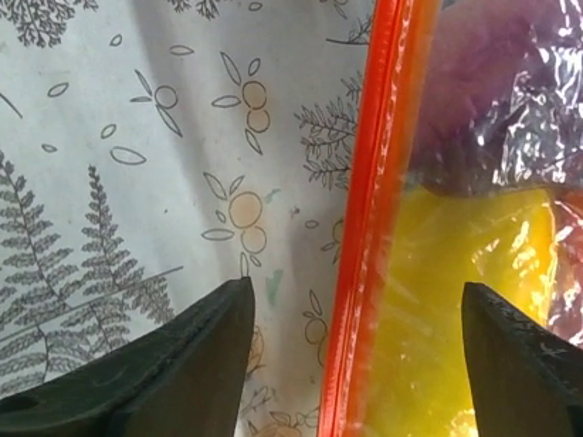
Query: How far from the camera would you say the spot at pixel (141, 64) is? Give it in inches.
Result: 6.8 inches
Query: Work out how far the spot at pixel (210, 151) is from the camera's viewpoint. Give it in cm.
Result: 18.6 centimetres
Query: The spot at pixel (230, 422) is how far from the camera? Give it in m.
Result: 0.130 metres
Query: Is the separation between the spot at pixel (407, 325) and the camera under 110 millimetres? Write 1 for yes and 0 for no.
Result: 0
